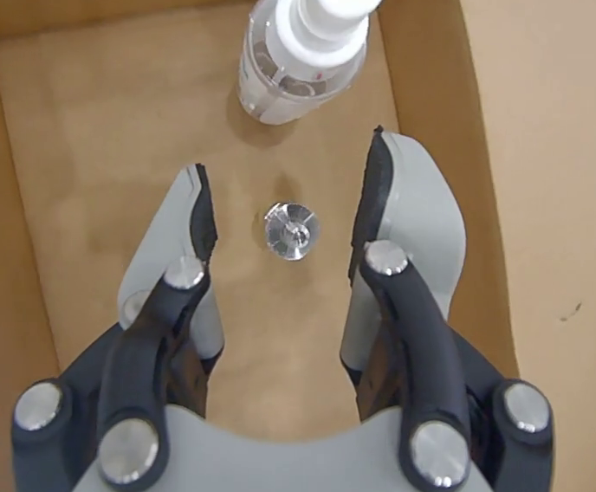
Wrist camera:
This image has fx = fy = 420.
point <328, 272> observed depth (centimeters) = 24.2
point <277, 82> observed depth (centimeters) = 12.4
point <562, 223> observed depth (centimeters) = 20.5
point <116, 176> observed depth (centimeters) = 21.3
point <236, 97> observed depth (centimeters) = 21.4
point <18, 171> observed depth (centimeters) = 20.5
